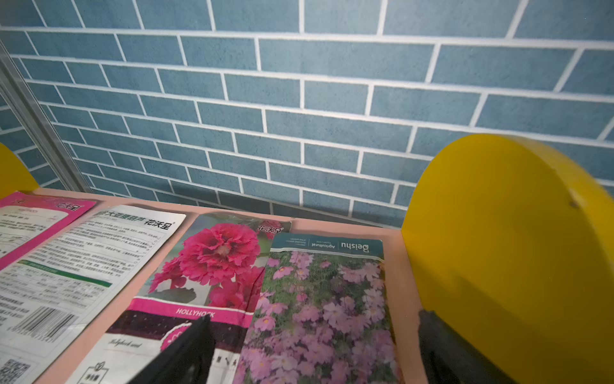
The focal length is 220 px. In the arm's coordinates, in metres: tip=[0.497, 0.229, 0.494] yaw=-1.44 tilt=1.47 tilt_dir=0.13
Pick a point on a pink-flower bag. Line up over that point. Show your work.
Pink-flower bag: pixel (319, 299)
Going straight down, the gripper lands: below the image
Gap right in the image ≈ 0.009 m
Gap up in the image ≈ 0.061 m
Image right, in the arm's axes = (cos(yaw), sin(yaw)) = (cos(-1.44), sin(-1.44)) = (0.130, -0.991)
Image up, in the arm's axes = (-sin(yaw), cos(yaw)) = (0.991, 0.130)
Move = gap right × image right + gap up × image up = 0.009 × (0.130, -0.991) + 0.061 × (0.991, 0.130) = (0.062, -0.001) m
New position = tip + move = (0.497, 0.229) + (0.062, -0.001) = (0.559, 0.228) m
Length of the move = √(0.062² + (-0.001)²) = 0.062 m
Already lined up (within 0.02 m)? 0.062 ≥ 0.02, so no
